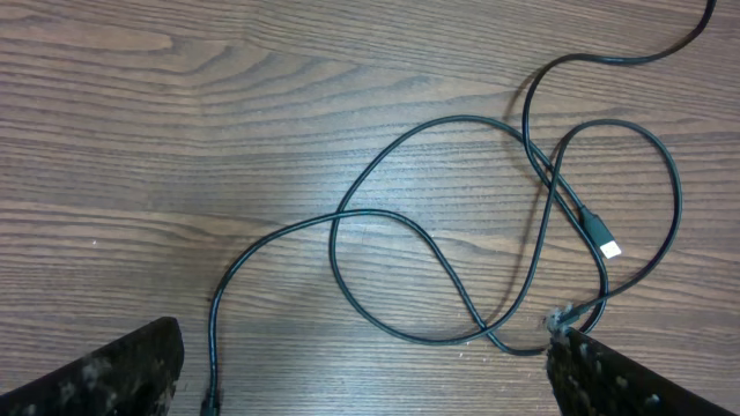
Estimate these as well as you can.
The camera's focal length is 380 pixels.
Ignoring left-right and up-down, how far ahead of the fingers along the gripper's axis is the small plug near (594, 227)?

0.197 metres.

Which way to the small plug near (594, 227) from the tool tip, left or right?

Right.

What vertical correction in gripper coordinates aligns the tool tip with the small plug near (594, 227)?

0.075 metres down.

